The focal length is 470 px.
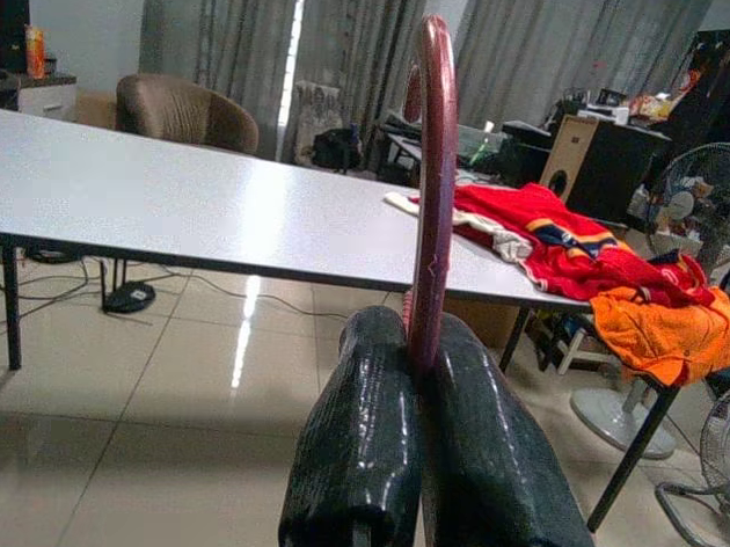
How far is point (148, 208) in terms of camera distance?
0.76m

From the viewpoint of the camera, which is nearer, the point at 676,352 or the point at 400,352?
the point at 400,352

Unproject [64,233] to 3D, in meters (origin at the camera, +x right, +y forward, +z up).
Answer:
(-0.391, 0.608, 0.052)

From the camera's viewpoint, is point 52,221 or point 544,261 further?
point 544,261

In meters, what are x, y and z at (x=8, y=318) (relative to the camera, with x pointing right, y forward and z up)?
(-0.906, 1.192, -0.114)

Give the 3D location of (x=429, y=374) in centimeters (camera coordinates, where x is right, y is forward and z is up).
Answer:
(1.0, 7.1, -1.5)

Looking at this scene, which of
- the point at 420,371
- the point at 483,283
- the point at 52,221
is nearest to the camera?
the point at 420,371

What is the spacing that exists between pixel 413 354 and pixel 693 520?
1760 mm

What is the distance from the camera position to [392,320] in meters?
0.08

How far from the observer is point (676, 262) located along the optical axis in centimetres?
94.9

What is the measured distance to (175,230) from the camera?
2.316 feet

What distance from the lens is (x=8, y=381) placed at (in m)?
1.22

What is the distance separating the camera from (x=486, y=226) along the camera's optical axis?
1.01 meters

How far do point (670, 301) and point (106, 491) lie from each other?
1.25 metres

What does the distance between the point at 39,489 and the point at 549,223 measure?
123.7 cm

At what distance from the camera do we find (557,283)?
871 millimetres

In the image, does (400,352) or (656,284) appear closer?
(400,352)

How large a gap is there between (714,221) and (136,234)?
1555mm

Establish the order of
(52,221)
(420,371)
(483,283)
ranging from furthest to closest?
(483,283), (52,221), (420,371)

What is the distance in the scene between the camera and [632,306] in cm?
88.0

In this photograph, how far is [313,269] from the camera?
0.70 m

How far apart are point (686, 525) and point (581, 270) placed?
954mm

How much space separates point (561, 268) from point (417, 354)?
3.134 feet
